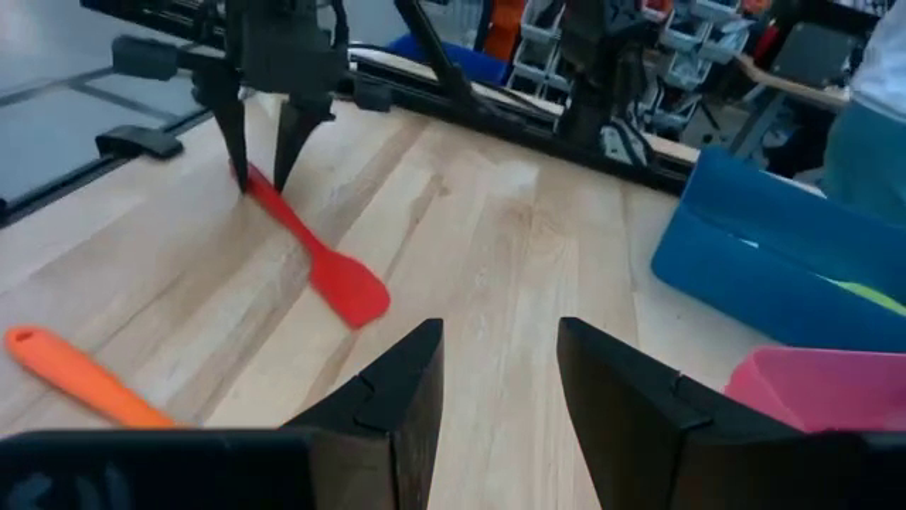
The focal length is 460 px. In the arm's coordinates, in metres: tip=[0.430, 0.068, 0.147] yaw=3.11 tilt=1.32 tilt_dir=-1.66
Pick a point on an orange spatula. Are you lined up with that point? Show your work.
Orange spatula: at (38, 349)
Spot straight below the gripper: below the image
Offset right in the image ≈ -0.193 m
Offset up in the image ≈ 0.078 m
Image right, in the arm's axes = (cos(yaw), sin(yaw)) = (cos(3.11), sin(3.11)) = (-1.000, 0.032)
Image up, in the arm's axes = (-sin(yaw), cos(yaw)) = (-0.032, -1.000)
Move = offset right * image right + offset up * image up = -0.193 * (-1.000, 0.032) + 0.078 * (-0.032, -1.000) = (0.191, -0.084) m
New position = tip + move = (0.430, 0.068) + (0.191, -0.084) = (0.621, -0.016) m
Distance to move = sqrt(0.191^2 + (-0.084)^2) = 0.209 m
Lined up (within 0.02 m)? 0.209 >= 0.02, so no
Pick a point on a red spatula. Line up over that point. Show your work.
Red spatula: at (344, 281)
Spot straight below the gripper: below the image
Offset right in the image ≈ -0.060 m
Offset up in the image ≈ 0.167 m
Image right, in the arm's axes = (cos(yaw), sin(yaw)) = (cos(3.11), sin(3.11)) = (-1.000, 0.032)
Image up, in the arm's axes = (-sin(yaw), cos(yaw)) = (-0.032, -1.000)
Move = offset right * image right + offset up * image up = -0.060 * (-1.000, 0.032) + 0.167 * (-0.032, -1.000) = (0.055, -0.169) m
New position = tip + move = (0.430, 0.068) + (0.055, -0.169) = (0.485, -0.101) m
Distance to move = sqrt(0.055^2 + (-0.169)^2) = 0.178 m
Already lined up (within 0.02 m)? 0.178 >= 0.02, so no
